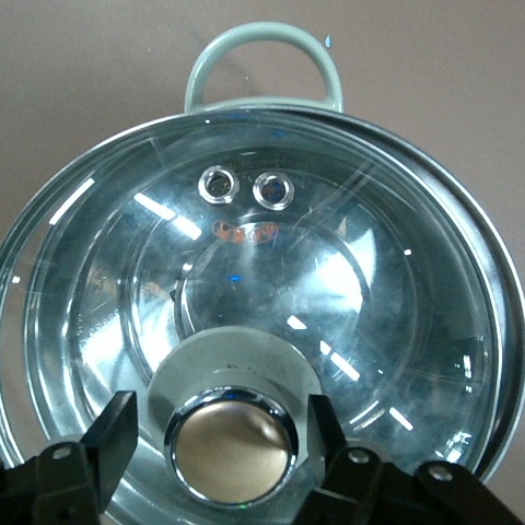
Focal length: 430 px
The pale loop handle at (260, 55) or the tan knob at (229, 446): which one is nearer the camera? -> tan knob
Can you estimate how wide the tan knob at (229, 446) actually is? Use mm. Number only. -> 38
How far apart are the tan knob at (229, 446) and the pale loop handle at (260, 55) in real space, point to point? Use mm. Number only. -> 264
